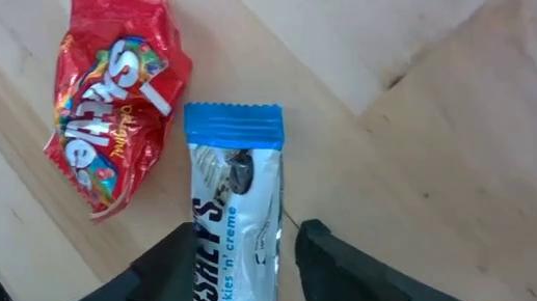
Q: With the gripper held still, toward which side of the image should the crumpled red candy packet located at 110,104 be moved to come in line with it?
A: right
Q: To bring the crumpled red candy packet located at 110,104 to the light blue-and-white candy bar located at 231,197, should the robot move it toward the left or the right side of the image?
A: right
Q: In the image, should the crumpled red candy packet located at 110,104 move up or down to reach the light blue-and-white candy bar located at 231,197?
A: down
